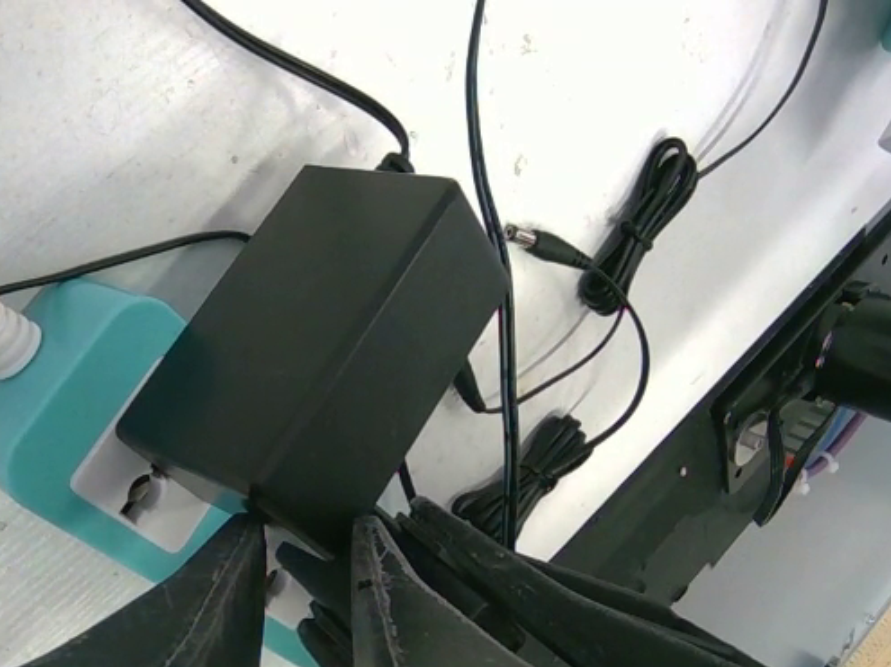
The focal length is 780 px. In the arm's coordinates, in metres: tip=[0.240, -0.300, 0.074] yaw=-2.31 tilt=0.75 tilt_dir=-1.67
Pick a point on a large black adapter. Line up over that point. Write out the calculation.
Large black adapter: at (281, 409)
Spot straight below the gripper: (305, 529)
Error right in the picture ~ -0.006 m
Error up in the picture ~ 0.027 m
Picture right, in the arm's axes = (cos(yaw), sin(yaw)) = (cos(-2.31), sin(-2.31)) = (-0.674, -0.739)
Picture up, in the arm's axes = (-sin(yaw), cos(yaw)) = (0.739, -0.674)
Move = error right * picture right + error up * picture up = -0.006 * (-0.674, -0.739) + 0.027 * (0.739, -0.674) = (0.024, -0.014) m
New position = tip + move = (0.240, -0.300) + (0.024, -0.014) = (0.264, -0.314) m
Length of the move = sqrt(0.024**2 + (-0.014)**2) = 0.028 m
Lined up to begin with (within 0.02 m)? 0.028 >= 0.02, so no
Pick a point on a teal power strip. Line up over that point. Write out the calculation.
Teal power strip: at (31, 421)
Spot straight below the gripper: (305, 529)
Error right in the picture ~ -0.038 m
Error up in the picture ~ 0.019 m
Picture right, in the arm's axes = (cos(yaw), sin(yaw)) = (cos(-2.31), sin(-2.31)) = (-0.674, -0.739)
Picture up, in the arm's axes = (-sin(yaw), cos(yaw)) = (0.739, -0.674)
Move = error right * picture right + error up * picture up = -0.038 * (-0.674, -0.739) + 0.019 * (0.739, -0.674) = (0.040, 0.015) m
New position = tip + move = (0.240, -0.300) + (0.040, 0.015) = (0.280, -0.285) m
Length of the move = sqrt(0.040**2 + 0.015**2) = 0.043 m
Lined up to begin with (within 0.02 m)? 0.043 >= 0.02, so no
